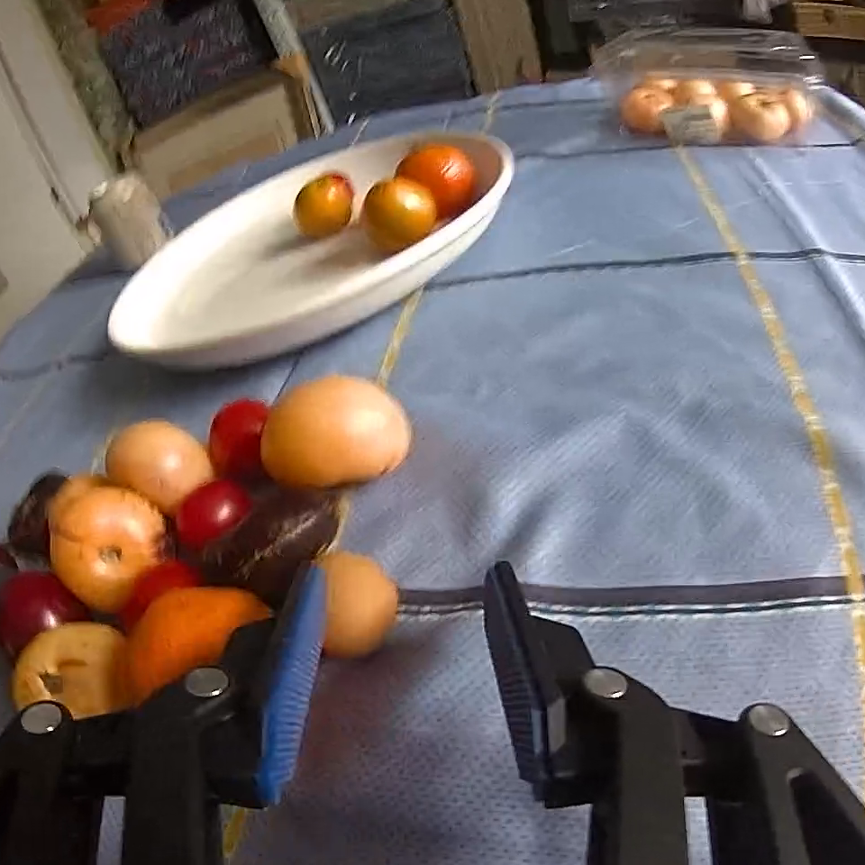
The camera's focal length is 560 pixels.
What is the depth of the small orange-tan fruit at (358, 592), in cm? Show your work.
Actual size ≈ 2.7 cm
Edges: (356, 554), (363, 656)
Apparent size = √((363 − 356)² + (656 − 554)²) = 102 px
Depth = focal length × actual size ÷ apparent size = 560 × 2.7 ÷ 102 = 14.8 cm
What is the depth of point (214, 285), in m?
0.355
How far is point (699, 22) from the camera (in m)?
0.831
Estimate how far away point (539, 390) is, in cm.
19.5
